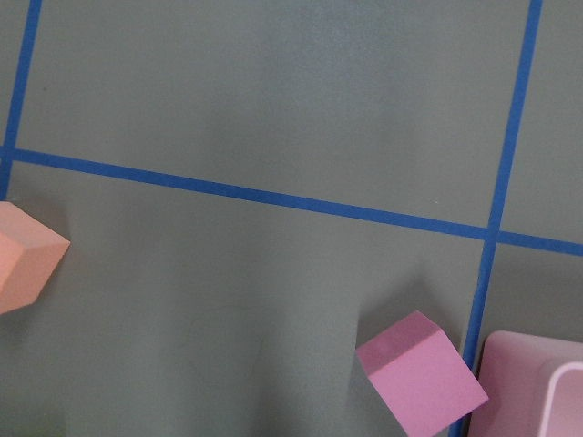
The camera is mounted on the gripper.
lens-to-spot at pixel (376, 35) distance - 34.0 centimetres
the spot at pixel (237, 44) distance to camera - 34.1 centimetres
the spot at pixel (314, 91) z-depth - 34.1 centimetres
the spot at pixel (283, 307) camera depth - 34.4 centimetres
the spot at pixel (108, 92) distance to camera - 34.2 centimetres
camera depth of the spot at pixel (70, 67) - 34.2 centimetres
